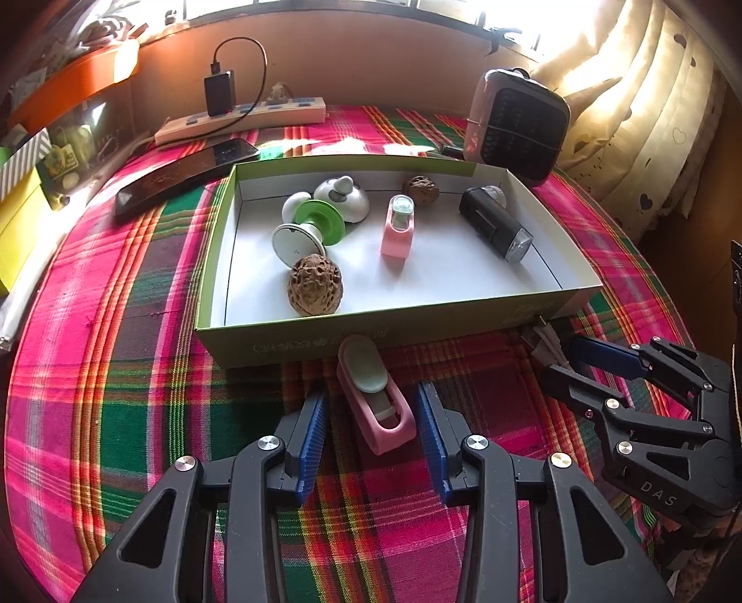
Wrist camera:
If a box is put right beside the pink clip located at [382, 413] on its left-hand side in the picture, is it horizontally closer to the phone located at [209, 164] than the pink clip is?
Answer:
Yes
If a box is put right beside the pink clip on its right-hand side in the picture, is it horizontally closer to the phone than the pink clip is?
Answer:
No
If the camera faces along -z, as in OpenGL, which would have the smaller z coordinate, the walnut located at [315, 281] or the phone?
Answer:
The phone
